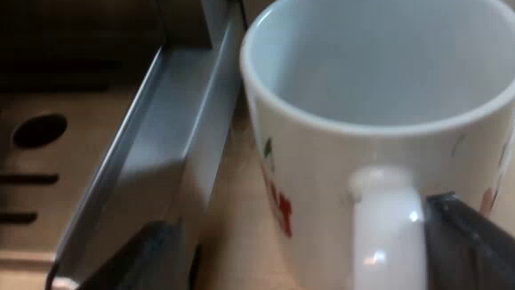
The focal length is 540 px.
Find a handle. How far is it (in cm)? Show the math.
Position in the image: (390, 253)
Opposite edges: (353, 248), (425, 247)
Size in the image = sqrt((425 - 353)^2 + (248 - 247)^2) = 72 px
Real size: about 1.5 cm
Depth = focal length * real size / size in the image = 540 * 1.5 / 72 = 11.2 cm
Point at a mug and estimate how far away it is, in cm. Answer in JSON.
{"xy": [386, 79], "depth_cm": 20.3}
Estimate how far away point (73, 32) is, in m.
0.23
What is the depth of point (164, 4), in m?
0.22
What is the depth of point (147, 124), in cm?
19.8
